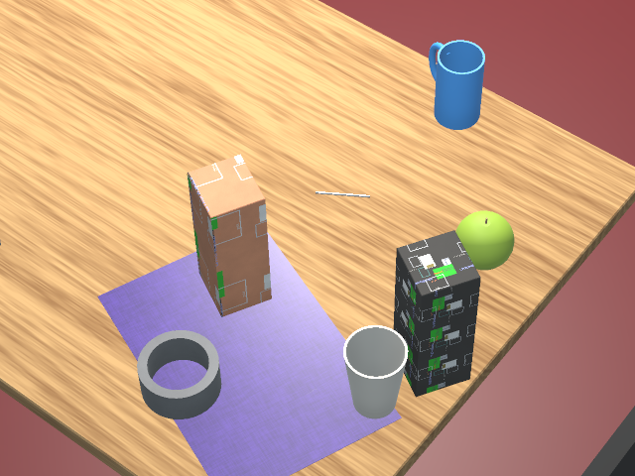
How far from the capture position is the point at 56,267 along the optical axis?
2.128 m

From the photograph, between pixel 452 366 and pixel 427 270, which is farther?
pixel 452 366

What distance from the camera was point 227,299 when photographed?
6.723 ft

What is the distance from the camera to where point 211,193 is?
6.348 feet

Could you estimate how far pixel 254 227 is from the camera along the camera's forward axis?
6.436 ft

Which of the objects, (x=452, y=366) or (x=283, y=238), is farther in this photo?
(x=283, y=238)

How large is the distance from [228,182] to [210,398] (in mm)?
265

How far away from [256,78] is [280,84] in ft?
0.121

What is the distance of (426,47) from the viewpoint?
3389 mm

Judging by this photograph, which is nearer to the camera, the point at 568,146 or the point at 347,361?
the point at 347,361

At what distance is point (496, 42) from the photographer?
3.395 metres

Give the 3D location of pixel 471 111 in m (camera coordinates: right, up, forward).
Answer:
(0.215, 0.176, 2.245)

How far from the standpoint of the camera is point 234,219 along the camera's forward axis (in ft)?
6.344

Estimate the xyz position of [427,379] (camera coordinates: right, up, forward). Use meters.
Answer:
(0.134, -0.173, 1.970)

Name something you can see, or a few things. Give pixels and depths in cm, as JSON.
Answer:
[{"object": "box", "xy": [230, 234], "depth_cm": 195.2}]

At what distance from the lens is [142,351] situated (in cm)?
198.4

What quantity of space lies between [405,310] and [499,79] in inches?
58.83

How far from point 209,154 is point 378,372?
44.4cm
